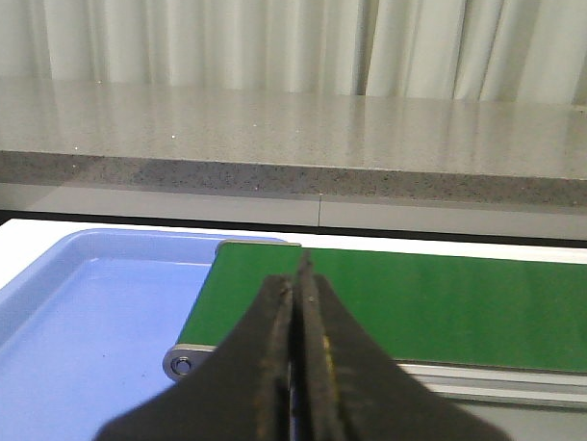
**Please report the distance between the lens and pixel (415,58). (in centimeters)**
112.3 cm

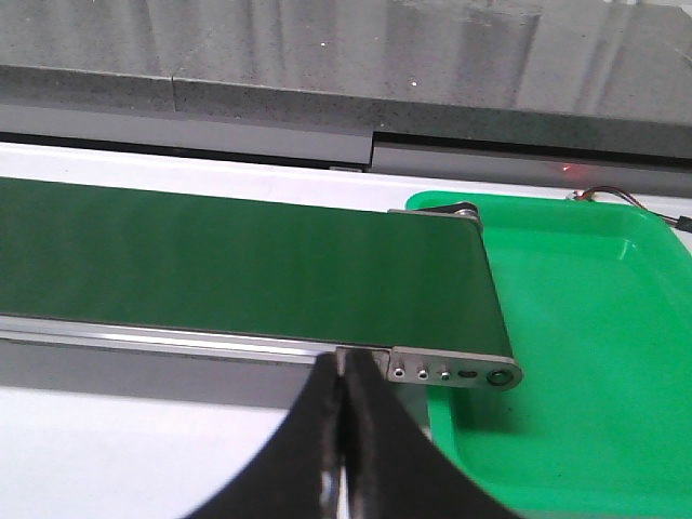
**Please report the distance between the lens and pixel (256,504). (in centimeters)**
6.3 cm

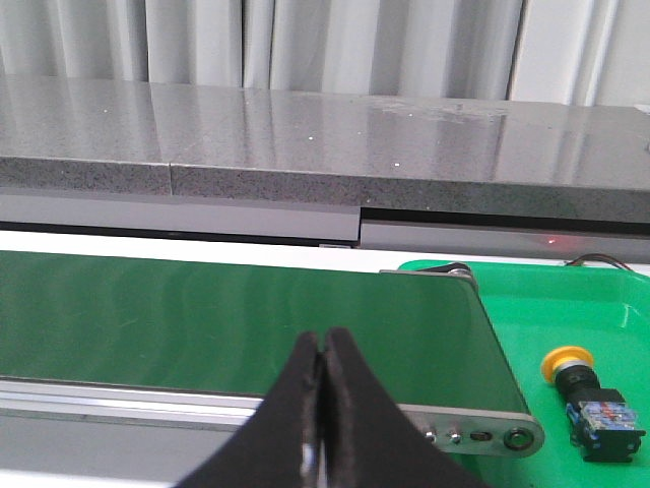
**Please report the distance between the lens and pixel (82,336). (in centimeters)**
31.9 cm

